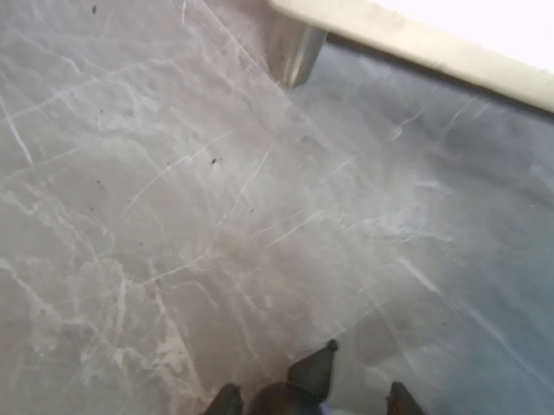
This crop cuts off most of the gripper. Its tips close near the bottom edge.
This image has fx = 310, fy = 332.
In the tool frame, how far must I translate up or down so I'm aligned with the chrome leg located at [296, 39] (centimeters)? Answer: 9 cm up.
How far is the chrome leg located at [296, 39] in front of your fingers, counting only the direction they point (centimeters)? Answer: 9 cm.
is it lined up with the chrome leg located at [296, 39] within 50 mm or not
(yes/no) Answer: No.
